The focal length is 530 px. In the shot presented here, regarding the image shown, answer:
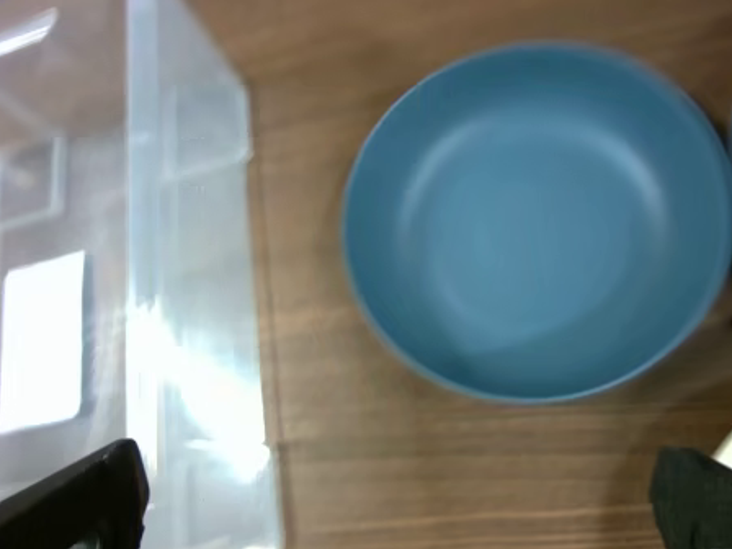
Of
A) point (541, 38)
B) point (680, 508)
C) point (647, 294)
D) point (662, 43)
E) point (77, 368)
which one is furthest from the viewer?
point (77, 368)

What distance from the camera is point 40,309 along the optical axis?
1.380 ft

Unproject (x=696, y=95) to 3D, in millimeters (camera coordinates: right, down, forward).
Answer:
(200, -108, 301)

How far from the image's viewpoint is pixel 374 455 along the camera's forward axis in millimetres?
312

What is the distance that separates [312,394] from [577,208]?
197mm

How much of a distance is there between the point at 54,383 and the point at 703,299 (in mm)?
421

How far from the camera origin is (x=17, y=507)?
71 millimetres

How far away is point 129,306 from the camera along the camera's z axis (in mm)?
237

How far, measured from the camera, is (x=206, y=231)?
311 mm

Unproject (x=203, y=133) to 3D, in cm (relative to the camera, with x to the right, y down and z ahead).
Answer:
(-9.6, -8.5, 32.6)

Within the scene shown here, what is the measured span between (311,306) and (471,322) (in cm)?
10.5

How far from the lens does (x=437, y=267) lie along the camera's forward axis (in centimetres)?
32.6

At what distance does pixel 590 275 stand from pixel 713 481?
237 mm

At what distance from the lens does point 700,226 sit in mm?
260

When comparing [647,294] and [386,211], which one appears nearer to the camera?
[647,294]

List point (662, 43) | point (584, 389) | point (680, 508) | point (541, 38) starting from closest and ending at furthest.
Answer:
point (680, 508), point (584, 389), point (662, 43), point (541, 38)

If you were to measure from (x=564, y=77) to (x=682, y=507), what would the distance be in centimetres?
27.5

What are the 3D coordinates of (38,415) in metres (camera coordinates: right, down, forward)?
(-0.232, 0.101, 0.397)

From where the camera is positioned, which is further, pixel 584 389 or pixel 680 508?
pixel 584 389

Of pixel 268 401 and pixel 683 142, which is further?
pixel 268 401

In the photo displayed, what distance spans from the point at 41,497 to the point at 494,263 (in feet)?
0.90

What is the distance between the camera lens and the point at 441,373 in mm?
284

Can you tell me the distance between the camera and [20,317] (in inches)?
16.75
